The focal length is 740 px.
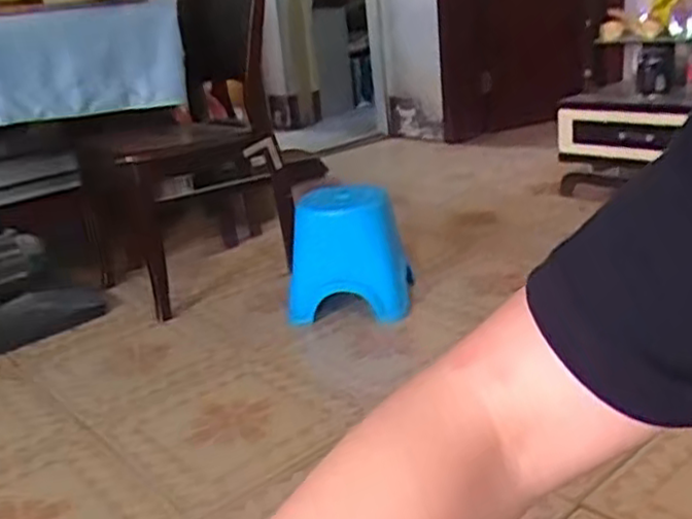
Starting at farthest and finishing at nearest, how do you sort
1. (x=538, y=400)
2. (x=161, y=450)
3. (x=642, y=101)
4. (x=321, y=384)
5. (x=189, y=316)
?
(x=642, y=101)
(x=189, y=316)
(x=321, y=384)
(x=161, y=450)
(x=538, y=400)

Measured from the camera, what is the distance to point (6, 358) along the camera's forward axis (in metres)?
1.808

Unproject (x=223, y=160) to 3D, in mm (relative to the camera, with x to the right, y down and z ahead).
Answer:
(-347, -282, 2088)

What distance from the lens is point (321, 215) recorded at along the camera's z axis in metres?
1.859

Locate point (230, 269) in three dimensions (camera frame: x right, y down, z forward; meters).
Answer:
(-0.384, 0.032, 2.434)

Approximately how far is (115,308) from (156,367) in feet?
1.571

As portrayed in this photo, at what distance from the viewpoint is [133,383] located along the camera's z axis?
1651 millimetres

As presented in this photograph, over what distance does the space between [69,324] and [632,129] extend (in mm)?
2017

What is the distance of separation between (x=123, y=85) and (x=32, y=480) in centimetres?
103.1

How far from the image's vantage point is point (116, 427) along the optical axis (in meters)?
1.484

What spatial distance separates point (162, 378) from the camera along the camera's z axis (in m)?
1.668

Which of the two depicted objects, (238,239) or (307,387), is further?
(238,239)

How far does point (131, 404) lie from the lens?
5.108 feet

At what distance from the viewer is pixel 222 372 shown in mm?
1669

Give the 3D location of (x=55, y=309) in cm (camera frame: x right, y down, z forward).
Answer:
(-82.3, 14.1, 208.1)

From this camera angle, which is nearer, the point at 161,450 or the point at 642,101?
the point at 161,450

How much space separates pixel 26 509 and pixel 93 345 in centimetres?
71.3

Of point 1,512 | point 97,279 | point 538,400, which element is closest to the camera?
point 538,400

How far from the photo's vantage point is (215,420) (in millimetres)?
1467

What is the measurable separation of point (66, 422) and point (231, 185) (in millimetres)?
913

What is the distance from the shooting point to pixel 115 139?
1.831 m

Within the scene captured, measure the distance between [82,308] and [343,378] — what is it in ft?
3.000

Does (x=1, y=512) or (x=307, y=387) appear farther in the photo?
(x=307, y=387)
